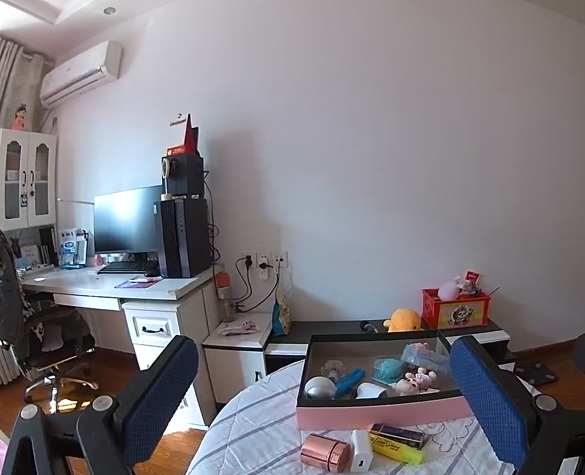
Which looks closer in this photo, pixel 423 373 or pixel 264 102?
pixel 423 373

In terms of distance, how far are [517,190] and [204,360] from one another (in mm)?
1948

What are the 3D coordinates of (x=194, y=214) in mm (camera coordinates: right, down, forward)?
(-477, -115, 1433)

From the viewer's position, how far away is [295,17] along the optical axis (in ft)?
4.97

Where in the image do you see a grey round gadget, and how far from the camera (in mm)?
(320, 388), 414 mm

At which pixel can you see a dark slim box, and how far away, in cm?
(398, 434), 34.3 cm

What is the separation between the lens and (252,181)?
5.340 ft

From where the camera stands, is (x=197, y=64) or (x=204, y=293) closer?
(x=204, y=293)

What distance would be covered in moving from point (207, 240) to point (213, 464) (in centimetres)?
133.8

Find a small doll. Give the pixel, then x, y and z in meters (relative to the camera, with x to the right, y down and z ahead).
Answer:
(411, 382), at (0.191, 0.238, 0.431)

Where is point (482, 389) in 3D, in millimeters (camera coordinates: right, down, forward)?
(58, 47, 72)

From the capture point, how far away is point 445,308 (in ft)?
4.38

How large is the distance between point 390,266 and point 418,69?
1151 millimetres

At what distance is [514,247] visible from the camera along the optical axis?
145.6 cm

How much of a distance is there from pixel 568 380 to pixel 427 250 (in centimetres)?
127.4

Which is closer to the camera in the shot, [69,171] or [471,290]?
[471,290]

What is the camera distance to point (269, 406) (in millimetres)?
454

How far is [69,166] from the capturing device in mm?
1826

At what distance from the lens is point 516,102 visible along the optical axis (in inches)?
54.02

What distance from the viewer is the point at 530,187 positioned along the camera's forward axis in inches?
55.49

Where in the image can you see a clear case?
(423, 357)
